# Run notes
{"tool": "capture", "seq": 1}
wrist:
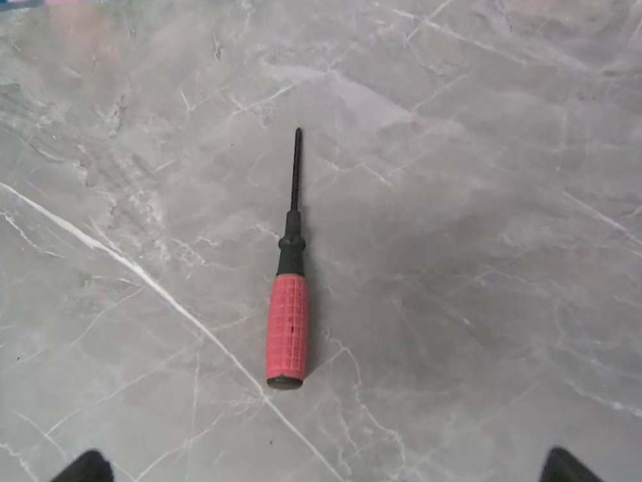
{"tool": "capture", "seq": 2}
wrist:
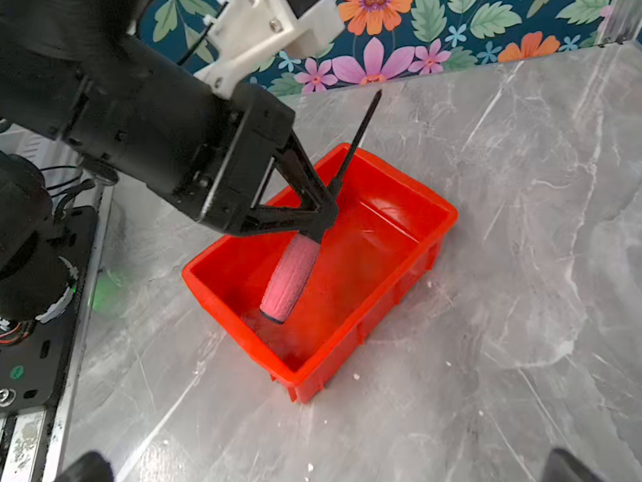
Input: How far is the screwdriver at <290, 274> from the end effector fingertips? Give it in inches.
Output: 7.5
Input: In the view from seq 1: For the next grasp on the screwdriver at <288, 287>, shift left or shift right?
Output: left
